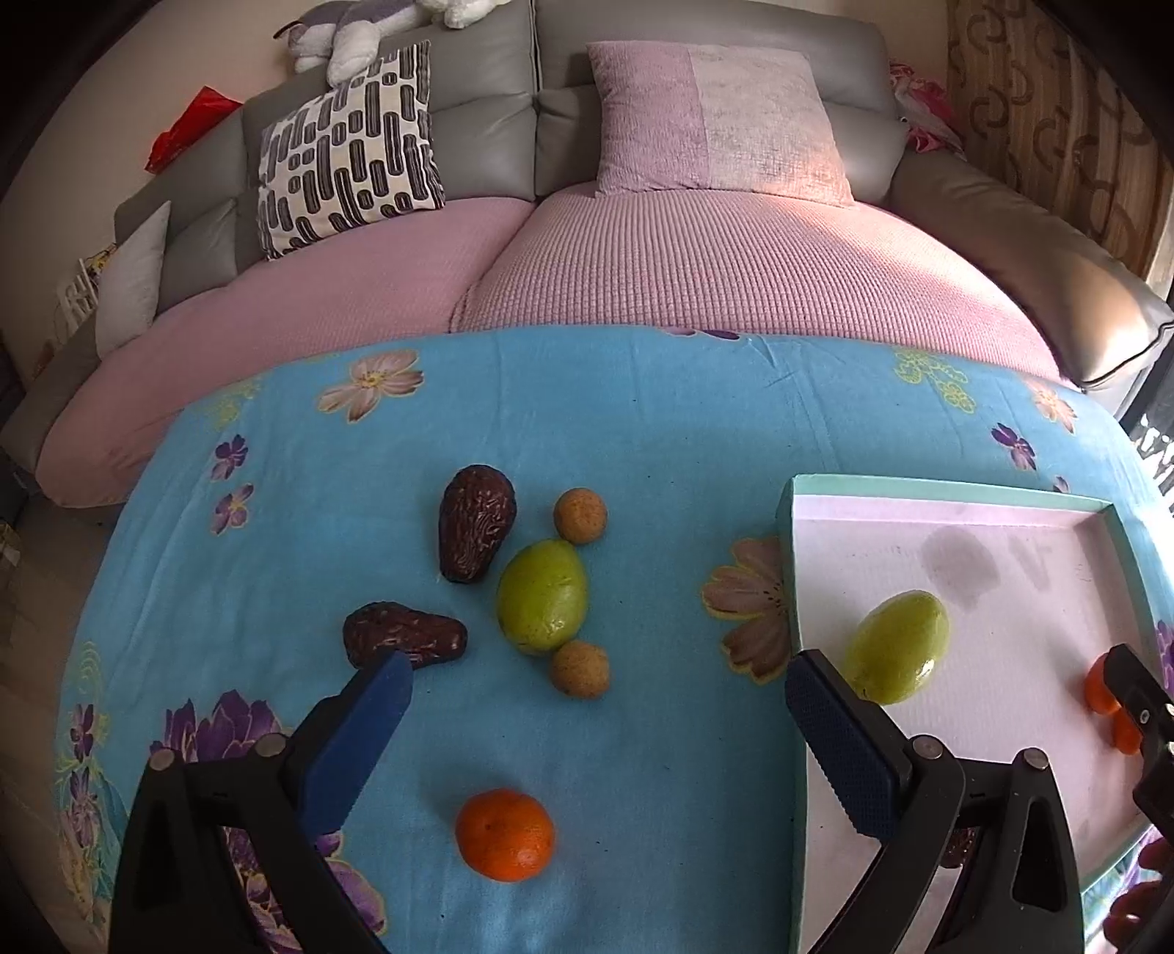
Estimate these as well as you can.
Input: Taking the top-left corner as the origin, which would have the minimum y pixel coordinate, the loose orange near [505, 835] or the dark wrinkled fruit near [404, 635]?
Output: the dark wrinkled fruit
Input: Which image half, left or right, should the arm drop a lid in so it shares a side with the dark wrinkled fruit near [404, 635]?
Output: left
